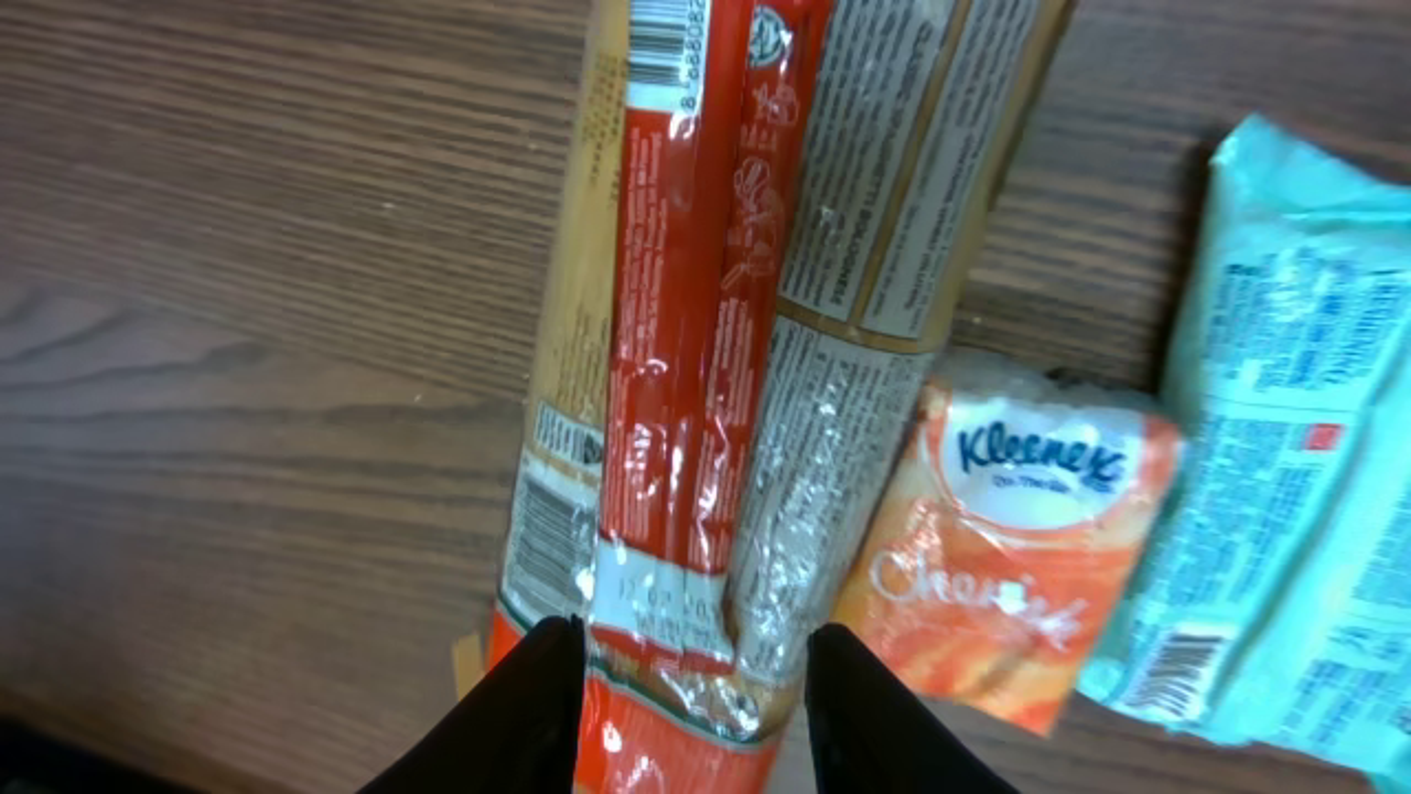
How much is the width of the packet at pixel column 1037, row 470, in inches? approximately 1.9 inches
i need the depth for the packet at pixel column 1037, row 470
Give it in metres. approximately 0.134 metres
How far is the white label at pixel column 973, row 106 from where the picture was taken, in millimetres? approximately 112 millimetres
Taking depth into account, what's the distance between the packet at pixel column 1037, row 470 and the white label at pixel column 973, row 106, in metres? approximately 0.066 metres
